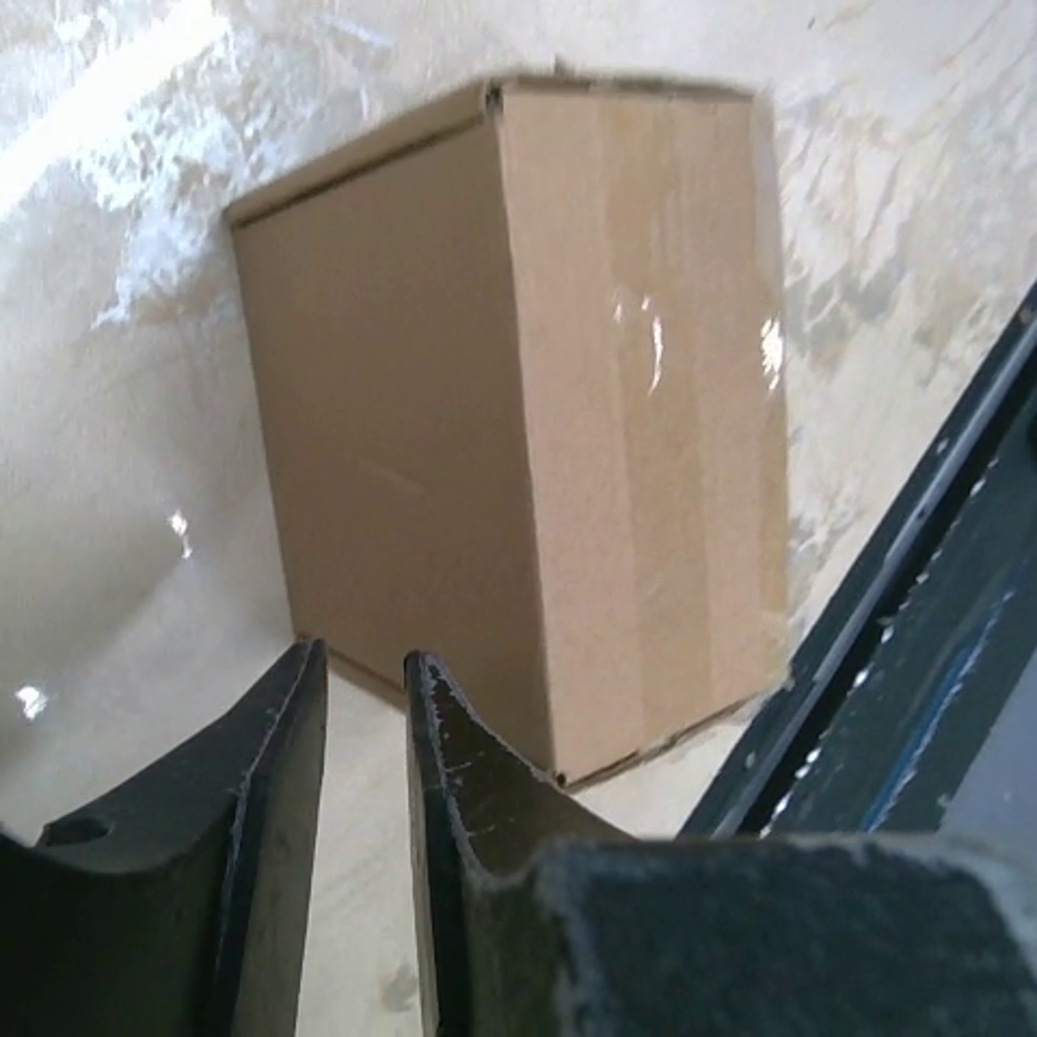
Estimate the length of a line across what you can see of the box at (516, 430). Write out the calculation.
Physical span ≈ 11.7 cm
Endpoints: (265, 455), (784, 405)
Span in the image = √((784 − 265)² + (455 − 405)²) = 521 px
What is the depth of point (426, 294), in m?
0.136
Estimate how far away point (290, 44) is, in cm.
20.1
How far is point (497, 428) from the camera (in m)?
0.129
